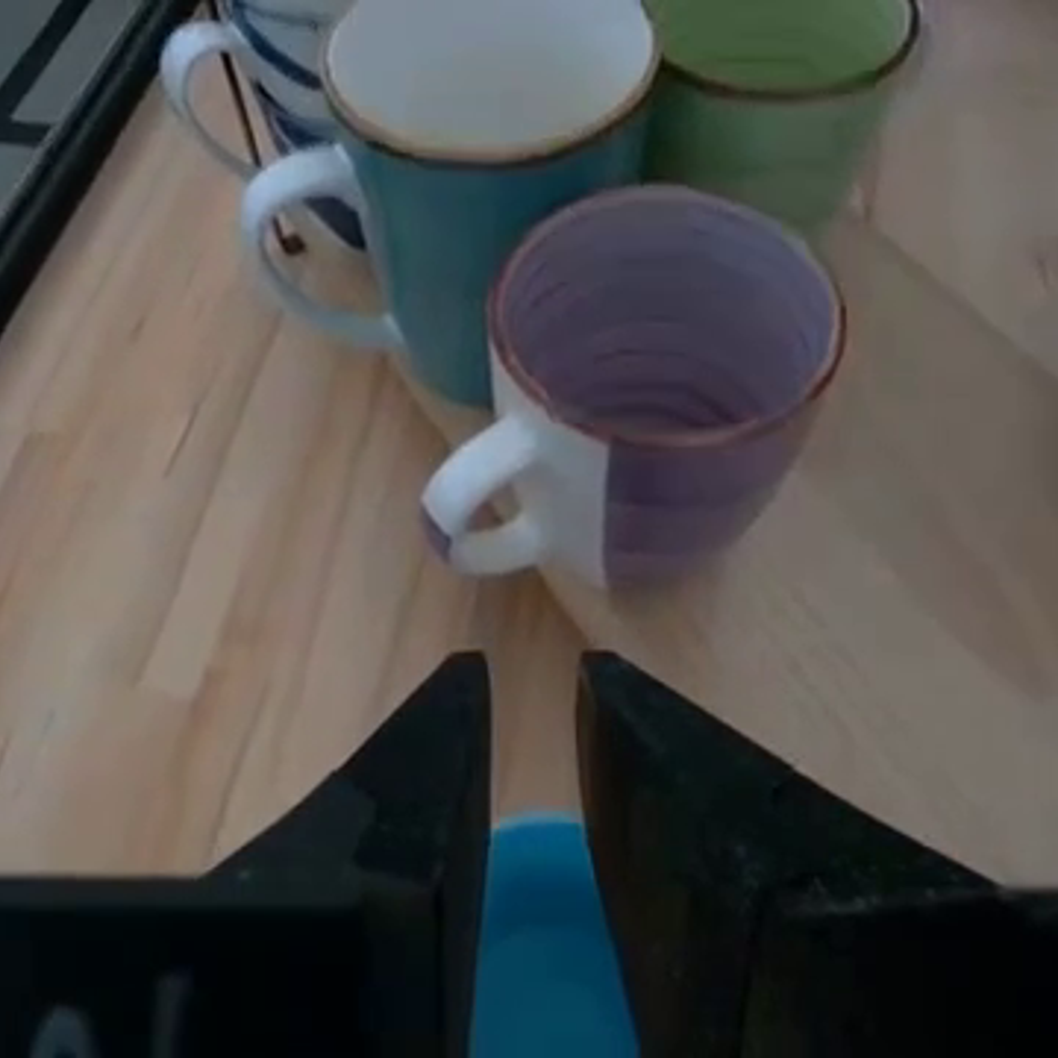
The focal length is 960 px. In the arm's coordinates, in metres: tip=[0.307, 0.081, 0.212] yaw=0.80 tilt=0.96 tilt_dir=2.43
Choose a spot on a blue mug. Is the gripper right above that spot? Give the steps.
Blue mug: at (542, 927)
Going straight down, the gripper lands at: (554, 1004)
Error right in the picture: about -0.003 m
Error up in the picture: about 0.021 m
Picture right, in the arm's axes = (cos(yaw), sin(yaw)) = (cos(0.80), sin(0.80)) = (0.697, 0.717)
Picture up, in the arm's axes = (-sin(yaw), cos(yaw)) = (-0.717, 0.697)
Move = error right * picture right + error up * picture up = -0.003 * (0.697, 0.717) + 0.021 * (-0.717, 0.697) = (-0.017, 0.012) m
New position = tip + move = (0.307, 0.081) + (-0.017, 0.012) = (0.290, 0.093) m
Length of the move = sqrt((-0.017)^2 + 0.012^2) = 0.021 m
Lined up (within 0.02 m)? 0.021 >= 0.02, so no
